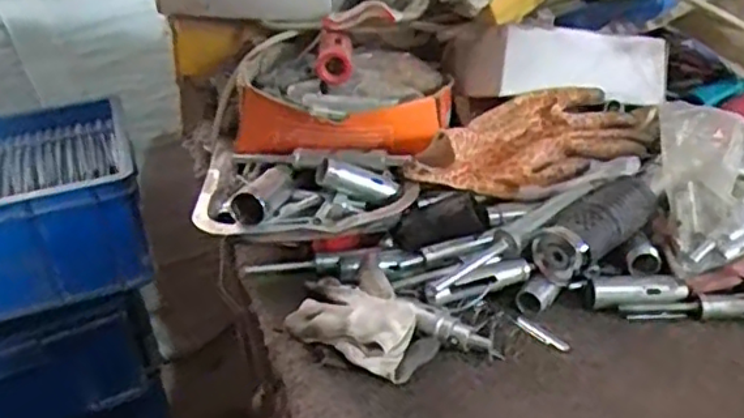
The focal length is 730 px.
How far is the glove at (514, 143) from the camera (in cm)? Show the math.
Edge pixels: (414, 180), (622, 112)
Real span ≈ 18.6 cm
Span in the image = √((622 - 414)² + (180 - 112)²) = 219 px
Depth = focal length × real span / span in the image = 730 × 18.6 / 219 = 62.0 cm
